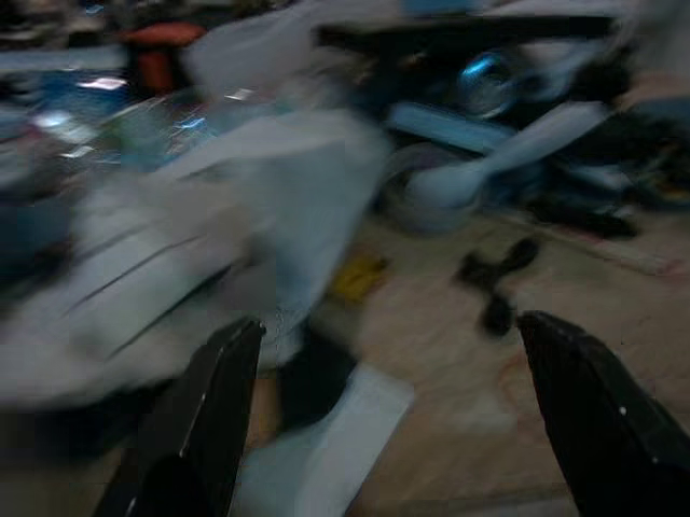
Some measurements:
Operator: Guess how far the spot at [201, 478] is from the lens. (in mm)
Robot: 68 millimeters
Operator: Please tell me whether the spot at [414, 395] or the spot at [289, 486] is farther from the camera.
Robot: the spot at [414, 395]
Operator: Out of the spot at [22, 346] and the spot at [291, 17], which is closer in?
Robot: the spot at [22, 346]
Operator: Estimate the camera's range to the spot at [151, 355]. (in mm)
Robot: 181 millimeters
